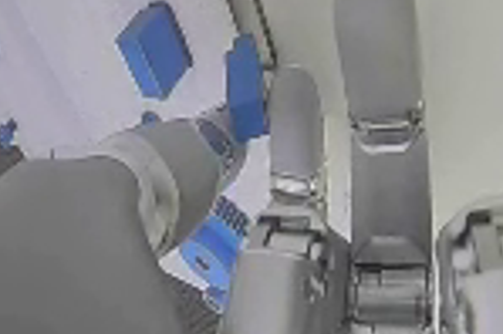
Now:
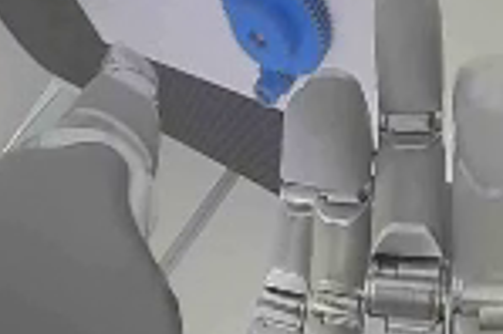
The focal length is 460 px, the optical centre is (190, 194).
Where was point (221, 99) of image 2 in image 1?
[179, 293]
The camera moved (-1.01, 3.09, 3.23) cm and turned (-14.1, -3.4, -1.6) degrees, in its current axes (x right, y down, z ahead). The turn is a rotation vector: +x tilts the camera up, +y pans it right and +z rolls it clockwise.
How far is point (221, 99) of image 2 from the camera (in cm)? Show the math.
Match in image 1: (179, 293)
Lens distortion: too large to triangulate
Estimated depth ~ 35.8 cm
